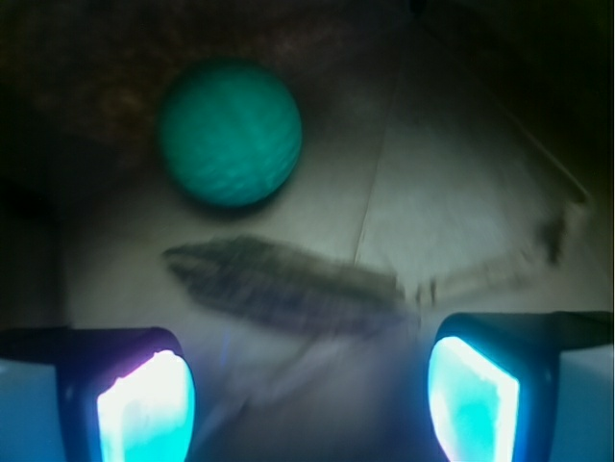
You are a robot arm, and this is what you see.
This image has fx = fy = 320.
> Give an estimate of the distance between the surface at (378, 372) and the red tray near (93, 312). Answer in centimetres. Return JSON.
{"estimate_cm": null}
> Find the distance between the surface at (451, 119) and the camera. Answer in centimetres. Return JSON.
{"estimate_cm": 10.2}
> How much is the distance from the surface at (293, 90) to the green ball near (231, 134) (centimetres)? Return JSON.
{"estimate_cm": 4.7}
